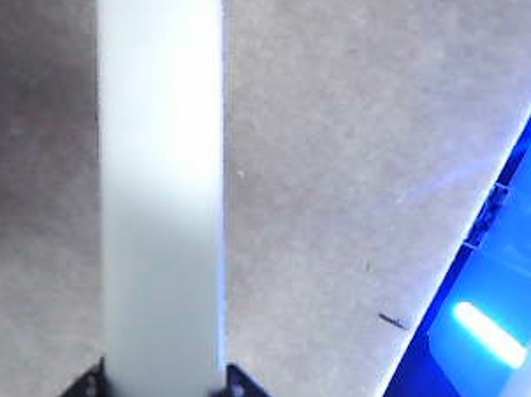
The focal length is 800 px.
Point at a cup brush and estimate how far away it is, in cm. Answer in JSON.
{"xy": [160, 160], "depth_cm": 10.8}
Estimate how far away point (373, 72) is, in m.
0.236
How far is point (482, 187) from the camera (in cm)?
23.6
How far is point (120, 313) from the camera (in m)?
0.112
